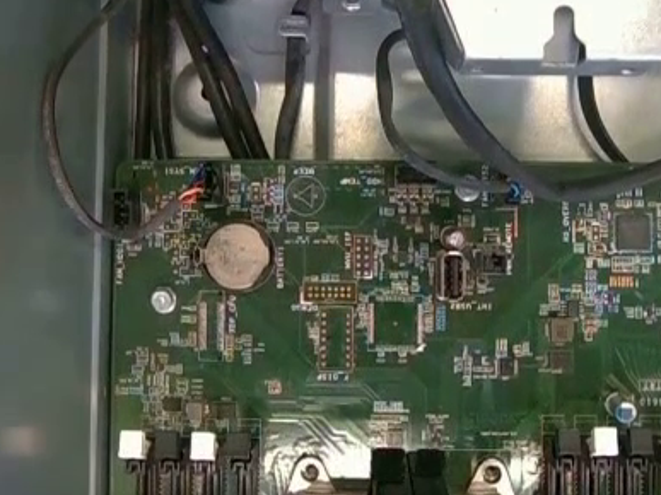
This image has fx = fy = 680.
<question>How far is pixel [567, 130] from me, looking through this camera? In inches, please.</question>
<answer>approx. 8.6 inches</answer>
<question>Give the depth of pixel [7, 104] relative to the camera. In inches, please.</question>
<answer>approx. 6.3 inches</answer>
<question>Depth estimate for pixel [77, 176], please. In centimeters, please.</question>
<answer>approx. 19.7 centimeters</answer>
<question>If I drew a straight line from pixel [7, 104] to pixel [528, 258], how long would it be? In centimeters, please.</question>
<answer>approx. 14.9 centimeters</answer>
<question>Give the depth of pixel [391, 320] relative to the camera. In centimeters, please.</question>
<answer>approx. 21.1 centimeters</answer>
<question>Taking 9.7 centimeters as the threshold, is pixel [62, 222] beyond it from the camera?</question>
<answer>yes</answer>
